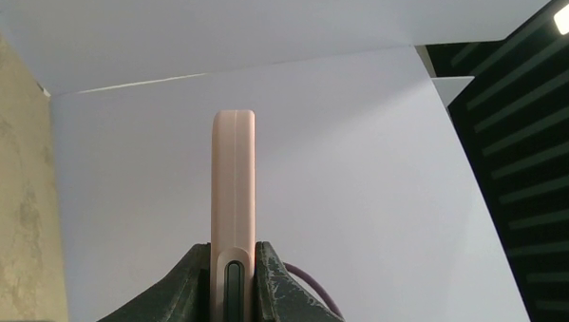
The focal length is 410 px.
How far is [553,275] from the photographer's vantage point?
7.671 feet

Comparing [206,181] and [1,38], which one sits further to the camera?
[206,181]

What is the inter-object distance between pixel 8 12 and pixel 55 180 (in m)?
0.334

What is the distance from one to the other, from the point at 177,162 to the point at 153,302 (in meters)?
0.822

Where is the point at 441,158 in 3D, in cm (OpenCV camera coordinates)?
(36.4, -0.5, 98.4)

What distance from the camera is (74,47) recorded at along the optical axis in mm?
758

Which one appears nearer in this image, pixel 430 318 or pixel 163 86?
pixel 430 318

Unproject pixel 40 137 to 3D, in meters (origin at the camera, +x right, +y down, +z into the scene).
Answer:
(-0.463, -0.045, 0.741)

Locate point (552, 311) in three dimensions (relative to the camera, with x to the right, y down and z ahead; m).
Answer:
(1.522, 0.858, 2.380)

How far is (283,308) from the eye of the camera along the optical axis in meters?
0.084

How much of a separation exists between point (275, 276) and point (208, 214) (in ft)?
2.524

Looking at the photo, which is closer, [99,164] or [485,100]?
[99,164]

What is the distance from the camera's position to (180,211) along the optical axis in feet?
2.765

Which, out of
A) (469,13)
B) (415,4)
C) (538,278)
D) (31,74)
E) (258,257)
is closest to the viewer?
(258,257)

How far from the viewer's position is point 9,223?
543 millimetres

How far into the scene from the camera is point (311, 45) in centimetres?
97.2

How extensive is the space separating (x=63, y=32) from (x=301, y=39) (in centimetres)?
49.1

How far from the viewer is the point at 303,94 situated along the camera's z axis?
0.989 m

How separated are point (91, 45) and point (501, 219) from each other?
2.564 metres

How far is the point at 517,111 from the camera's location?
2366mm

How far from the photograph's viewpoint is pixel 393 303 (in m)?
0.850

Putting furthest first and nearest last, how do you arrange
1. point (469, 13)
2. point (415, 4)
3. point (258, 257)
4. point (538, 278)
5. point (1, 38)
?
point (538, 278)
point (469, 13)
point (415, 4)
point (1, 38)
point (258, 257)

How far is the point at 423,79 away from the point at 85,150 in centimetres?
82.1
